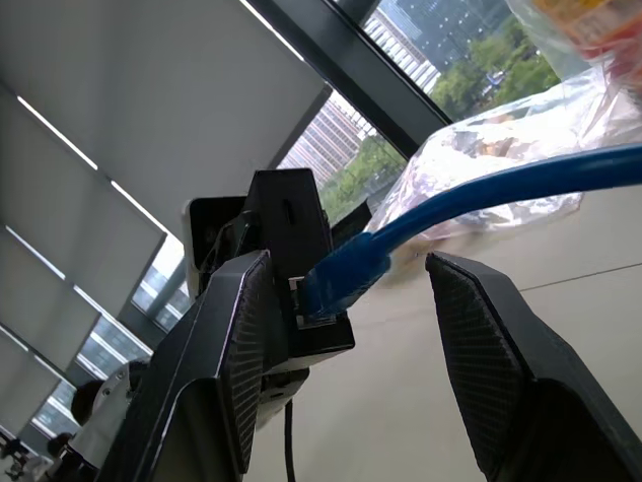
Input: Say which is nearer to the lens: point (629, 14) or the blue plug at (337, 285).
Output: The blue plug at (337, 285)
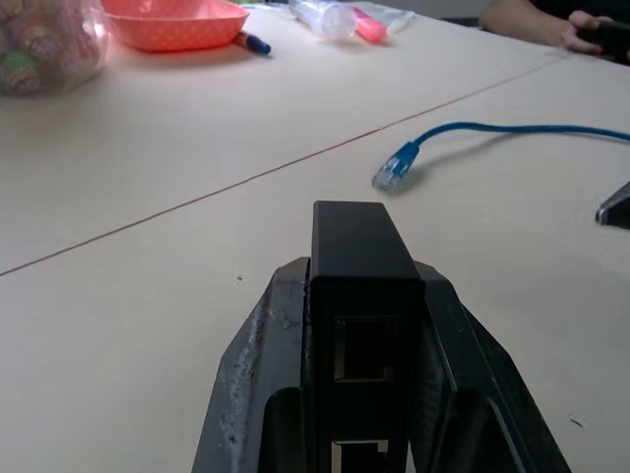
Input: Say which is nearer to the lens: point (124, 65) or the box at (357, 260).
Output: The box at (357, 260)
